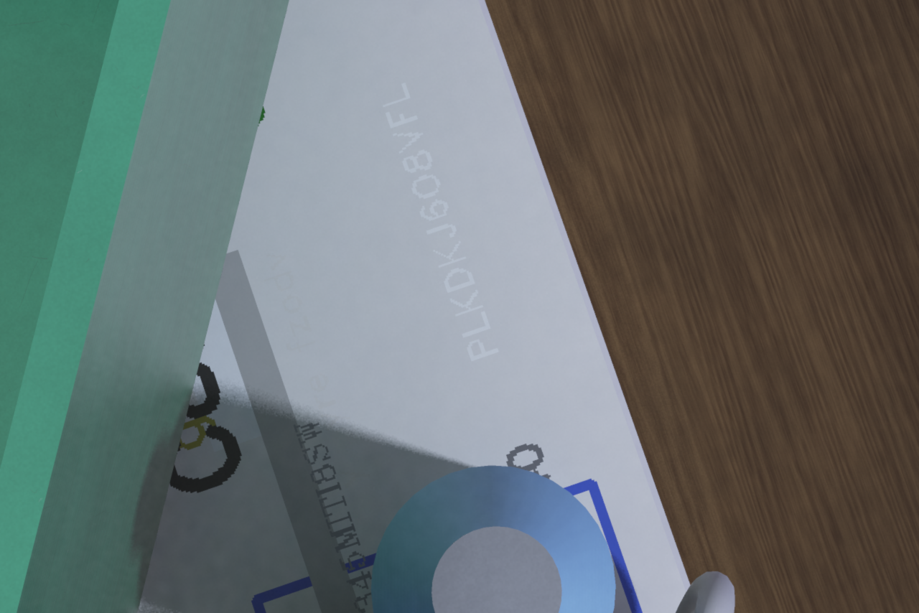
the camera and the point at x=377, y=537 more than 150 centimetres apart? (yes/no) no
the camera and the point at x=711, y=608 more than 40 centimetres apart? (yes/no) yes
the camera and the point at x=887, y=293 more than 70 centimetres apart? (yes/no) yes
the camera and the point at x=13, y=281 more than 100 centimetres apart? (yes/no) no
